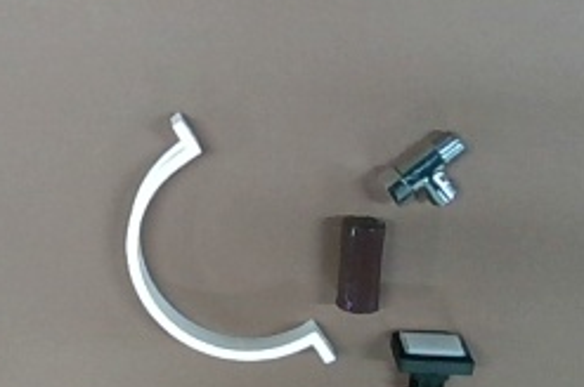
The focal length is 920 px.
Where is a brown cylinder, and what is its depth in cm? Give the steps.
Pixel: (360, 244)
Endpoints: (356, 313), (363, 219)
Size in the image = sqrt((363 - 356)**2 + (313 - 219)**2) = 94 px
Real size ~ 6.4 cm
Depth = focal length * real size / size in the image = 920 * 6.4 / 94 = 62.6 cm
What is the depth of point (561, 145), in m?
0.615
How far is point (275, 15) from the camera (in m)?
0.608
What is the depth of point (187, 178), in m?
0.631
